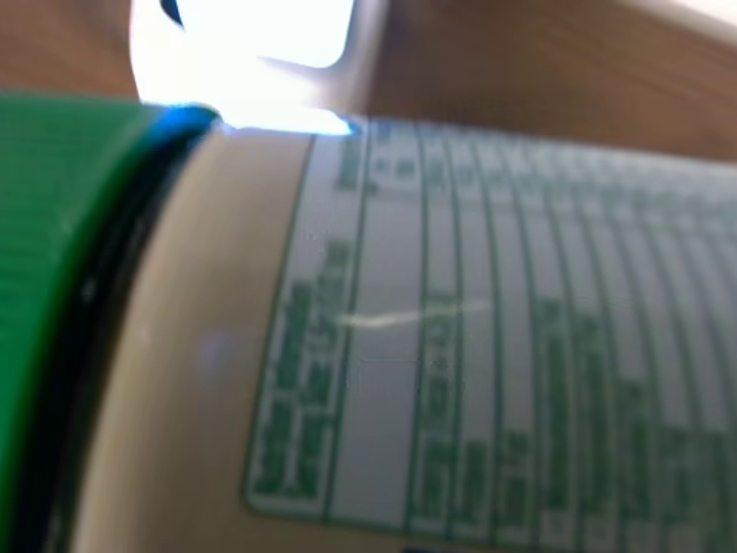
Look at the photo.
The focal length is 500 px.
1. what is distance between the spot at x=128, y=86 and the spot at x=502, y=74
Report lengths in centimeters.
Approximately 19.4 cm.
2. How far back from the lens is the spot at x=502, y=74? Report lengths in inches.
Approximately 10.8 in.
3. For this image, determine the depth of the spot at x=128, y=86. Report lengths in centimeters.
Approximately 23.1 cm.
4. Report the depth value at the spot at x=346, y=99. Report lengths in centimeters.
Approximately 19.5 cm.
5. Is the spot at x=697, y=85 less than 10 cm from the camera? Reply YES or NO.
NO.
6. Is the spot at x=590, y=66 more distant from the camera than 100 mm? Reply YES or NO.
YES.
